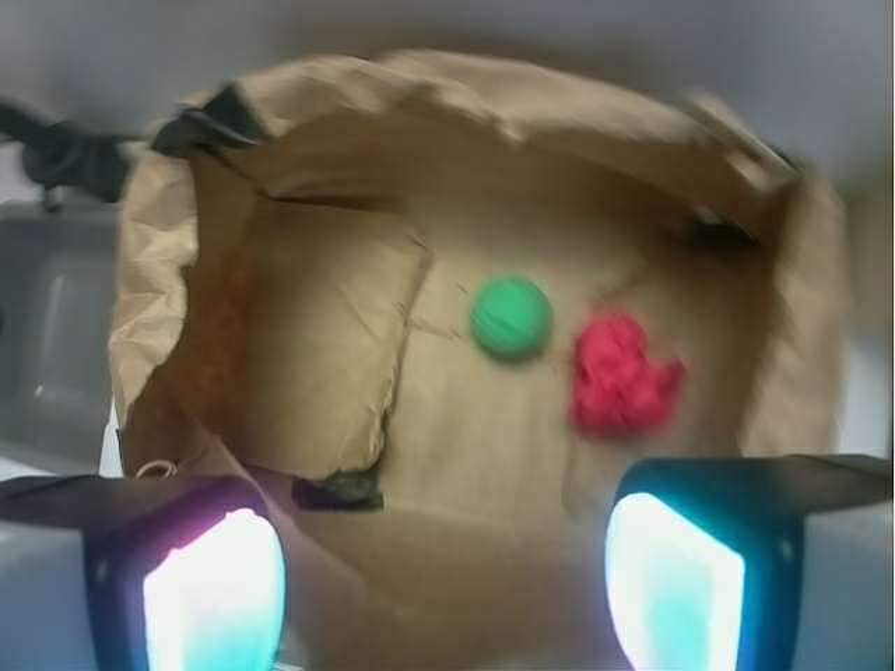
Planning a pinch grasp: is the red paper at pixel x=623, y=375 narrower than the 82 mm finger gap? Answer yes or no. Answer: yes
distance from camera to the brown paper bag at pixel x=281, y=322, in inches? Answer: Roughly 10.7 in from the viewpoint.
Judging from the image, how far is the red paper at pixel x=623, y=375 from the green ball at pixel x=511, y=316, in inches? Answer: Roughly 2.3 in.
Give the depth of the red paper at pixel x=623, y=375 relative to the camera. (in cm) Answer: Estimated at 20.4 cm.
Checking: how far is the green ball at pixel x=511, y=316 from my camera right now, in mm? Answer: Approximately 226 mm.
